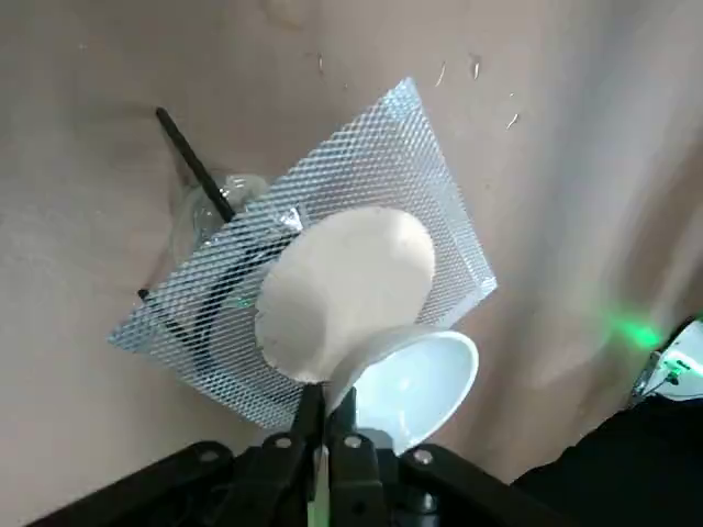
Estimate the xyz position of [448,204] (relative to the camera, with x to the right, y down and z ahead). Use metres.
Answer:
(0.039, -0.026, 0.174)

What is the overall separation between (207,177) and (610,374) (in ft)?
3.047

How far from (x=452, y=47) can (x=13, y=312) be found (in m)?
0.318

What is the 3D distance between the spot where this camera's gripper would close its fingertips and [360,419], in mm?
14

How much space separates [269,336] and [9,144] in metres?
0.155

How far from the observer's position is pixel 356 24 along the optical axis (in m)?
0.254

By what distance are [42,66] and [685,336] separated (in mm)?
1242

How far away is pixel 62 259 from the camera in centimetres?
22.8

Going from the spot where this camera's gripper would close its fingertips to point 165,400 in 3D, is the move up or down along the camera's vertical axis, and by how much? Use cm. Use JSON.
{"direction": "down", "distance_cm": 4.4}

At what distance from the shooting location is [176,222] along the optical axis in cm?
25.2

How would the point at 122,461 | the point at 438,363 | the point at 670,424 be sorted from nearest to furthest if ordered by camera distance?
the point at 438,363
the point at 122,461
the point at 670,424

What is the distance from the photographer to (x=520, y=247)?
0.462 metres

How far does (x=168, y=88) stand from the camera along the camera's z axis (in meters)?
0.218

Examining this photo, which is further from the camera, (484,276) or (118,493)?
(484,276)

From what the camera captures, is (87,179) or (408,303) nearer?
(408,303)

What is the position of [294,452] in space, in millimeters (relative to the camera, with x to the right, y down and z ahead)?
(-14, 45, 105)

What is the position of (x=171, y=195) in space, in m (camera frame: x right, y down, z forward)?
(-0.104, -0.042, 0.243)

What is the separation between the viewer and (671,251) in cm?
71.5

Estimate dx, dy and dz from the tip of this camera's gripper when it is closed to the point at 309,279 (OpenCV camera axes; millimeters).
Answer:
(-8, -47, 1)

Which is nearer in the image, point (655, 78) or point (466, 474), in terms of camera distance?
point (466, 474)

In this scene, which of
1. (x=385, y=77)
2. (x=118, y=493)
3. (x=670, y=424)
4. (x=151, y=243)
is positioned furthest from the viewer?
(x=670, y=424)

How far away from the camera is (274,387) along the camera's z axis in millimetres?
179

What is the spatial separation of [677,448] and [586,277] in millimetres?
722

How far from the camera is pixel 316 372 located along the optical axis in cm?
17.5

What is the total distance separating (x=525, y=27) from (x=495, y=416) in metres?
0.525

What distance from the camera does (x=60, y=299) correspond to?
23.7 cm

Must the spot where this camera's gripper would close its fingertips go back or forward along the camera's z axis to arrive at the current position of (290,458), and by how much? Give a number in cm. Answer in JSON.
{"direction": "back", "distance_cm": 5.4}
